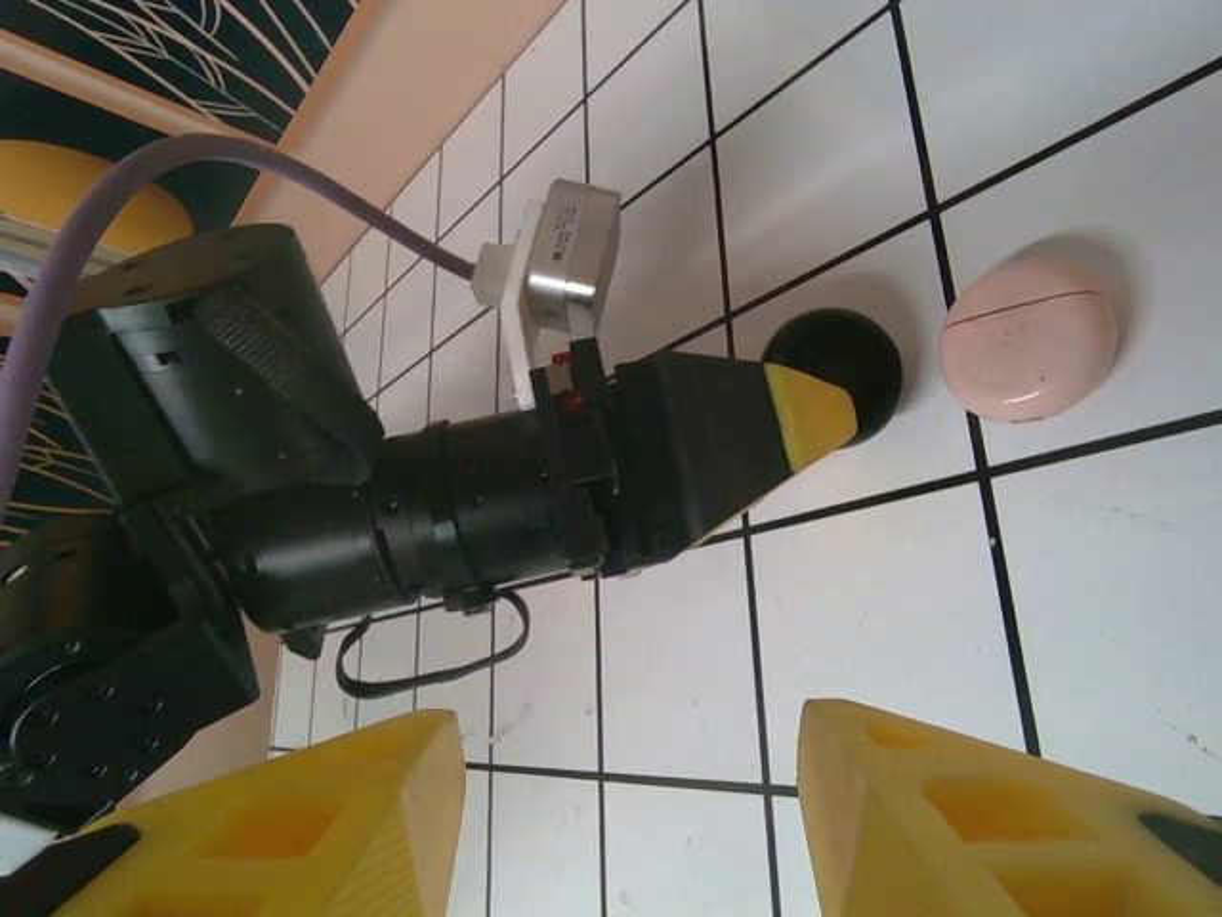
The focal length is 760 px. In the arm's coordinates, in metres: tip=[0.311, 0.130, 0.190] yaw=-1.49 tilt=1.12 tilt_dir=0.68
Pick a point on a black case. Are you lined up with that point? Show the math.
Black case: at (865, 354)
Where the gripper would land if it went straight down: (1135, 744)
Offset right in the image ≈ -0.044 m
Offset up in the image ≈ 0.129 m
Image right, in the arm's axes = (cos(yaw), sin(yaw)) = (cos(-1.49), sin(-1.49)) = (0.081, -0.997)
Image up, in the arm's axes = (-sin(yaw), cos(yaw)) = (0.997, 0.081)
Move = offset right · image right + offset up · image up = -0.044 · (0.081, -0.997) + 0.129 · (0.997, 0.081) = (0.125, 0.054) m
Target = tip + move = (0.311, 0.130) + (0.125, 0.054) = (0.436, 0.184) m
Distance to move = √(0.125² + 0.054²) = 0.136 m
Lined up (within 0.02 m)? 0.136 ≥ 0.02, so no
